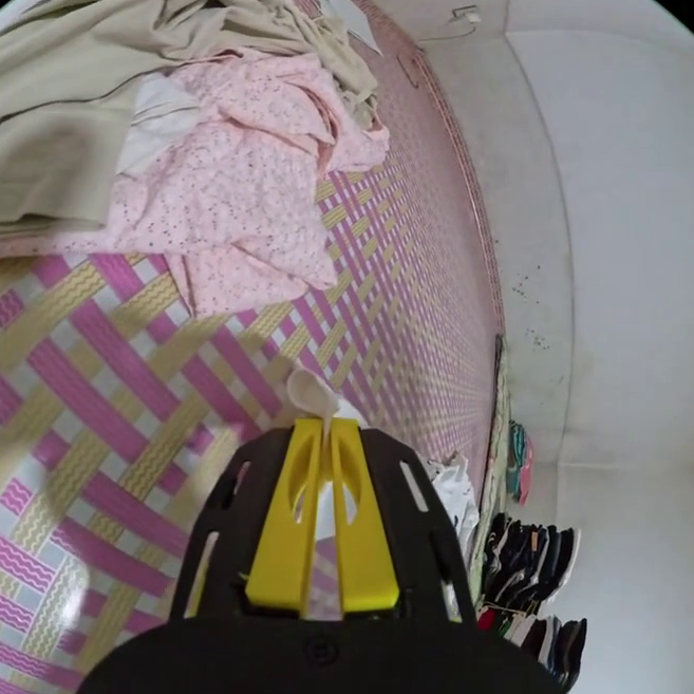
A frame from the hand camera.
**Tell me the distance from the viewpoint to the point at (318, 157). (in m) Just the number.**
0.271

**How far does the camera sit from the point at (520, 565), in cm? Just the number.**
104.9

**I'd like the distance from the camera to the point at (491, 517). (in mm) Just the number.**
1259

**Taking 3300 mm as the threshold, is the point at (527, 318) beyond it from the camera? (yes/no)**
no

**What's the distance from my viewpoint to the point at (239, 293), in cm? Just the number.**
20.0

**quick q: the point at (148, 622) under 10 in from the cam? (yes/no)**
yes

